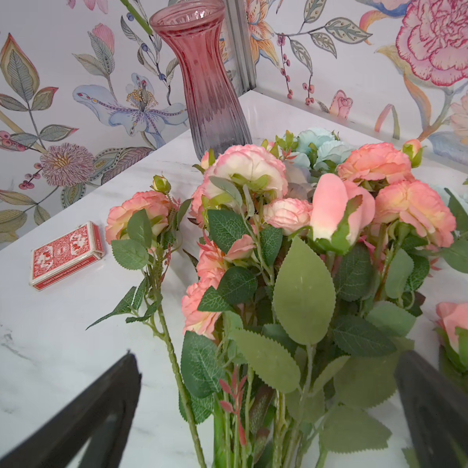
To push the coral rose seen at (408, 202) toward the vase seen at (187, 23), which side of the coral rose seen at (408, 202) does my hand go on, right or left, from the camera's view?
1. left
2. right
2
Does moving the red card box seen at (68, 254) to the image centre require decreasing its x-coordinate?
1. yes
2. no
2
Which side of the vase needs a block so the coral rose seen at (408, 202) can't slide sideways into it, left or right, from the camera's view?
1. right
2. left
1
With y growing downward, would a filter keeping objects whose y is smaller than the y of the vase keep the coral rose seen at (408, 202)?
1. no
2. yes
1
